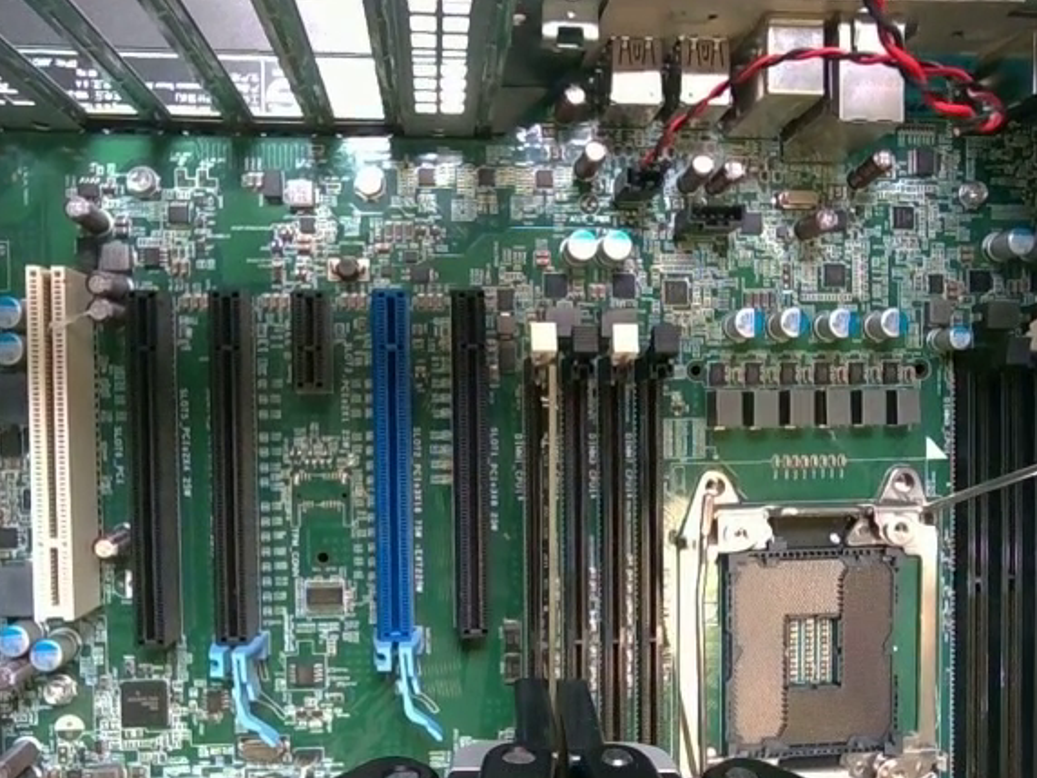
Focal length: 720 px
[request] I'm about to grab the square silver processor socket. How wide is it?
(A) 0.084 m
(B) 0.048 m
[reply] (B)
